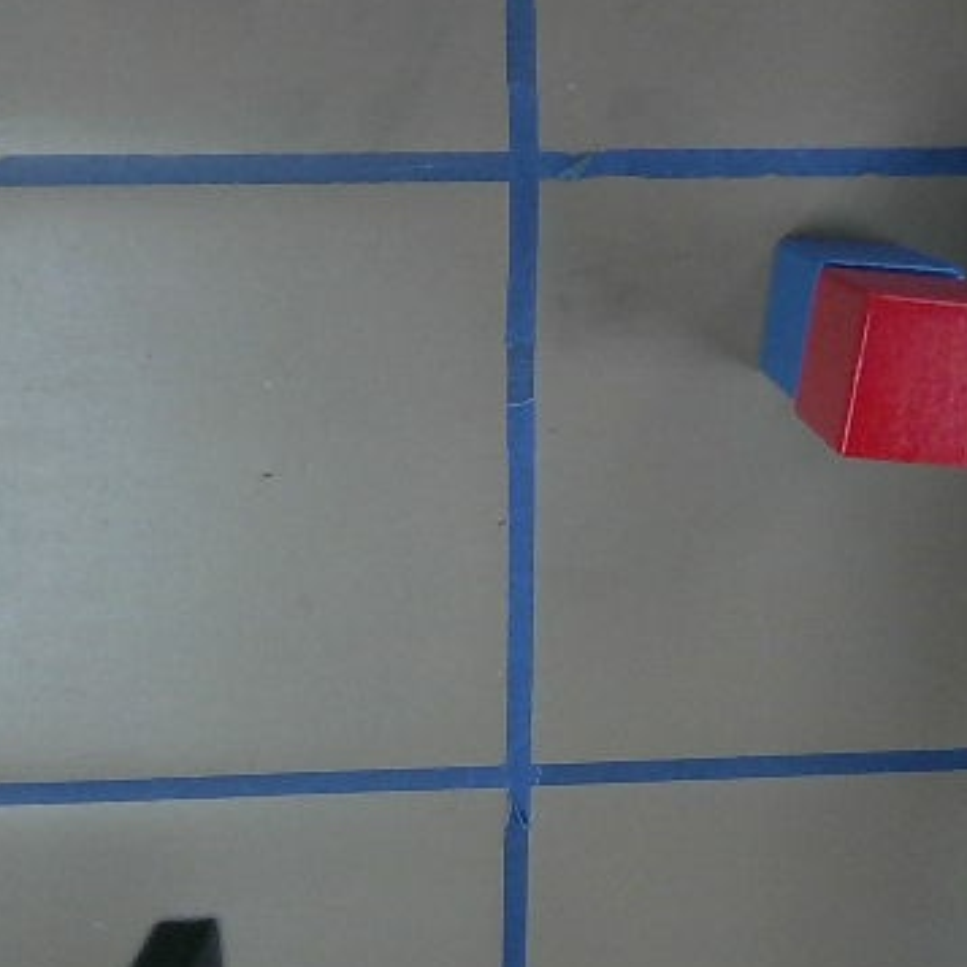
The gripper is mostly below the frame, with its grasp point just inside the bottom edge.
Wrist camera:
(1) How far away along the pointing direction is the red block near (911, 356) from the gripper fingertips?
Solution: Around 20.0cm to go.
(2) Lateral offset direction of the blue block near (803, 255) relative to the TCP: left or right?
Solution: Easy: right.
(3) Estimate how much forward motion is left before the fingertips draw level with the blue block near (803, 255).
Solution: 27.1cm forward.
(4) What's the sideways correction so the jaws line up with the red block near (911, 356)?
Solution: For the red block near (911, 356): 10.2cm to the right.
